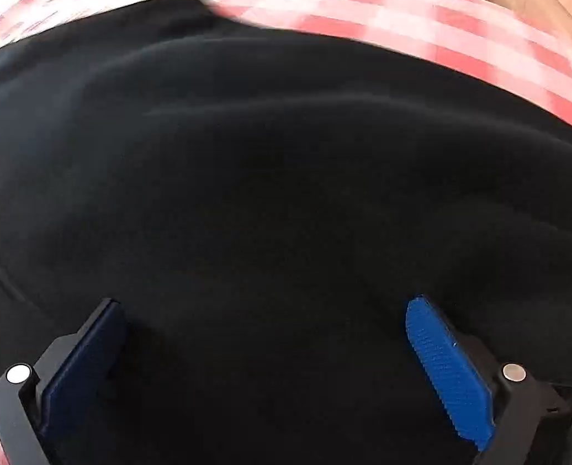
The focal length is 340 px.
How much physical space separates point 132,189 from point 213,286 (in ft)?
0.208

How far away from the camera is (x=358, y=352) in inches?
4.54

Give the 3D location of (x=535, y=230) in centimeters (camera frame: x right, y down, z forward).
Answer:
(12.2, 0.2, 13.3)

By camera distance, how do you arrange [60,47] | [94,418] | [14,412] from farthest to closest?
[60,47], [94,418], [14,412]

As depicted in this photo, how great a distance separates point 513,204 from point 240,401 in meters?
0.151

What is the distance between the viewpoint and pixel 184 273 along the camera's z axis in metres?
0.130

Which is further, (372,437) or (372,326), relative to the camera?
(372,326)

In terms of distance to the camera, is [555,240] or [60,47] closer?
[555,240]

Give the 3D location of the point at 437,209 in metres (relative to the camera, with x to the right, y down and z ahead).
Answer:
(0.069, -0.010, 0.143)

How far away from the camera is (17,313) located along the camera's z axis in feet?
0.376

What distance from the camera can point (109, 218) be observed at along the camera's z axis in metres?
0.140

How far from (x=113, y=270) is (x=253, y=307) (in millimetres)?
62

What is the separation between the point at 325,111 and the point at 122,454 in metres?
0.176

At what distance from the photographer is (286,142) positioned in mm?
157

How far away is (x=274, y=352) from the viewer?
0.115 meters

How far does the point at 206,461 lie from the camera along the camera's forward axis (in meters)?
0.095

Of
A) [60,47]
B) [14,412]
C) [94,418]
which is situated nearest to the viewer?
[14,412]

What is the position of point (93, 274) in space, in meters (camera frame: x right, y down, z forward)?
(-0.082, 0.019, 0.128)

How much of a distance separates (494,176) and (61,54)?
1.086 ft

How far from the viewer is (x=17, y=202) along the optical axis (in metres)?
0.143

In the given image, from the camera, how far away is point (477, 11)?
32.7cm

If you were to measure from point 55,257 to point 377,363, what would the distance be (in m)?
0.144
